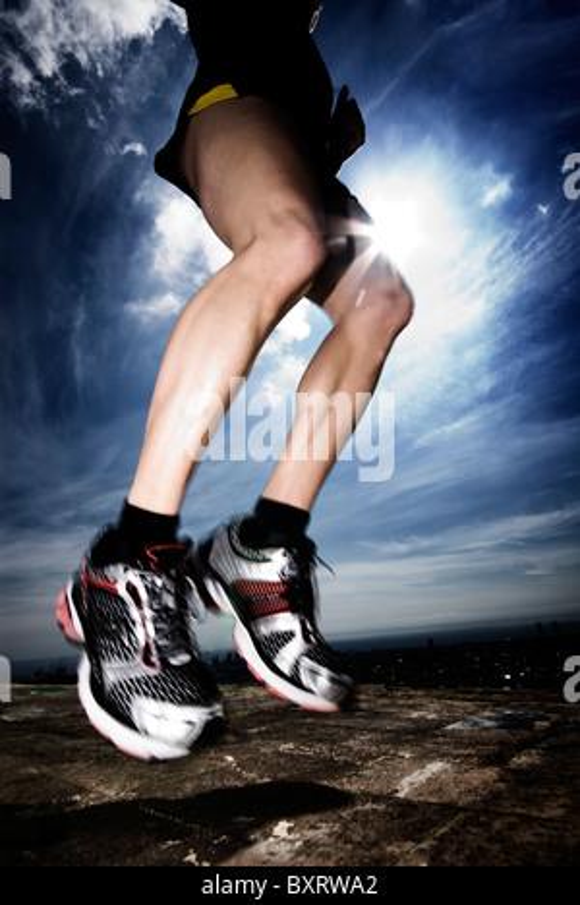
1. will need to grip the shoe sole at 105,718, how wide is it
Approximately 12.4 centimetres
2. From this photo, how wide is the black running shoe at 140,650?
Approximately 11.8 centimetres
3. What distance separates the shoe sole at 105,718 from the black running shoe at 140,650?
Approximately 7.6 centimetres
